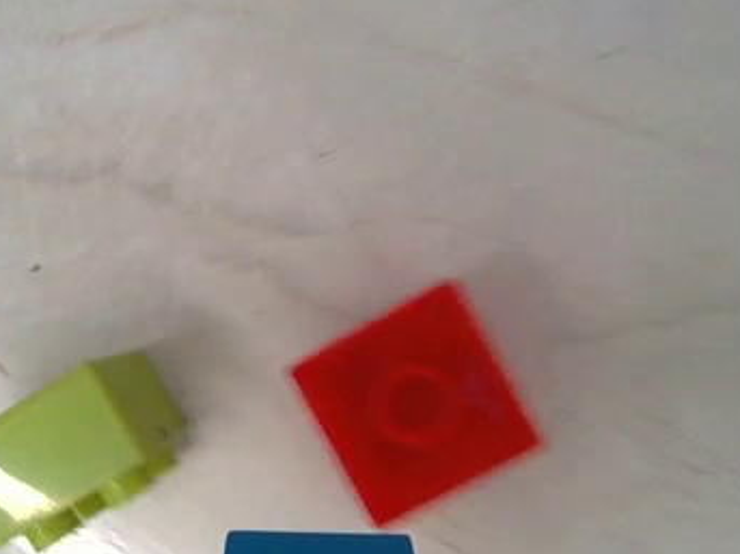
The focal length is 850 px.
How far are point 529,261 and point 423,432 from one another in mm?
41

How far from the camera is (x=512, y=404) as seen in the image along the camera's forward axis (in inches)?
5.80

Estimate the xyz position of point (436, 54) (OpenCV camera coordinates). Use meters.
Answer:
(0.012, -0.042, 0.169)

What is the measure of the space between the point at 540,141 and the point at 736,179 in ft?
0.12

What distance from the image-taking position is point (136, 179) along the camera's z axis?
0.17 m

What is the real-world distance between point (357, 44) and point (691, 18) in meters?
0.06

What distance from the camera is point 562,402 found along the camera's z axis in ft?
0.54

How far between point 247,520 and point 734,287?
10.3cm

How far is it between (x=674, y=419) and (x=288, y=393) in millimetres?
74

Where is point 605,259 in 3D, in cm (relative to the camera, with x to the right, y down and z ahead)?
(4.4, -0.3, 16.7)

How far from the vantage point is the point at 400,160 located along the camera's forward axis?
168 mm

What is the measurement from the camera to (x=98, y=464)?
13.6cm

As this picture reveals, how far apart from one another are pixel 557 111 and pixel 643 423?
2.42 inches

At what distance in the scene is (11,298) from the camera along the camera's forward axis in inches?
6.63

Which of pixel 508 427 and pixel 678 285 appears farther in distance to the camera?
pixel 678 285

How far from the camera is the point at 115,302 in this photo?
0.17m

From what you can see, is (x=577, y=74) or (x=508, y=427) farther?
(x=577, y=74)

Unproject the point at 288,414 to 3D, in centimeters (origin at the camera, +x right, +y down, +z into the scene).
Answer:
(-1.6, 2.8, 16.6)

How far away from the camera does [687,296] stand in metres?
0.17

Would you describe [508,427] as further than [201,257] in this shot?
No

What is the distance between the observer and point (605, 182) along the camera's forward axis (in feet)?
0.55
